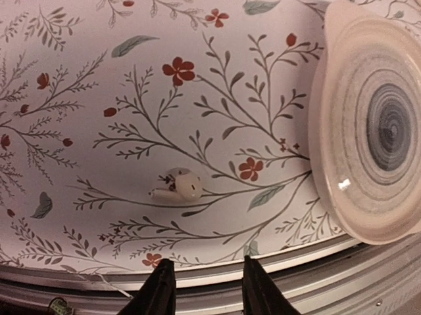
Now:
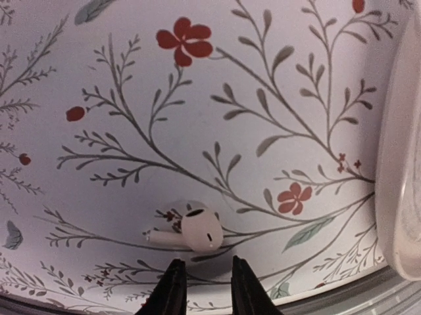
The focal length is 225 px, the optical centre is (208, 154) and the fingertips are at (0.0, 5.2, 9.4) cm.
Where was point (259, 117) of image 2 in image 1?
[223, 115]
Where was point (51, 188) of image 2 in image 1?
[86, 162]
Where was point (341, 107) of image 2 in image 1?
[278, 108]
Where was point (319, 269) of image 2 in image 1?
[280, 231]
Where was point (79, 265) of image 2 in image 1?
[97, 225]
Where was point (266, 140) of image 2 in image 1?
[228, 129]
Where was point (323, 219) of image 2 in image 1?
[275, 186]
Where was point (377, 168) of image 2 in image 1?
[309, 149]
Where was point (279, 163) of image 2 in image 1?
[238, 144]
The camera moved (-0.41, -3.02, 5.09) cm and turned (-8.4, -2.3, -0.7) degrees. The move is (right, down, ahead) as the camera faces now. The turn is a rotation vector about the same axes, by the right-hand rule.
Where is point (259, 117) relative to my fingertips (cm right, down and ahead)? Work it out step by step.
In image 1: (223, 115)
Lens distortion: small
With the camera's turn undone = (223, 115) rotated by (8.4, 2.3, 0.7) degrees = (234, 80)
Parallax in y = 80 - 117 = -37 px
Pixels from centre = 80 - 154 = -74 px
Depth = (focal length × move down - pixels from centre × move ahead) / parallax = (225 × (-3.02) - (-74) × 5.09) / (-37) = (-679.5 - (-376.66)) / (-37) = -302.84 / (-37) = 8.2 cm
Right of the camera = (x - centre x) × depth / focal length = (259 - 208) × 8.2 / 225 = 1.9 cm
Down from the camera = (y - centre y) × depth / focal length = (117 - 154) × 8.2 / 225 = -1.3 cm
Offset = (right, down, depth) - fingertips = (1.9, -1.3, 8.2) - (0.0, 5.2, 9.4) = (1.9, -6.5, -1.2) cm
If I closed now, would that point be between the fingertips? no
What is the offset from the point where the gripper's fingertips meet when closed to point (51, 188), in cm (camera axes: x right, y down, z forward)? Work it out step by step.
In image 1: (86, 162)
Lens distortion: too large to triangulate
Estimated depth ≈ 8.3 cm
Right of the camera ≈ -7.0 cm
Down from the camera ≈ 1.5 cm
Offset = (right, down, depth) - fingertips = (-7.0, 1.5, 8.3) - (0.0, 5.2, 9.4) = (-7.0, -3.7, -1.1) cm
If I closed now, would that point be between the fingertips? no
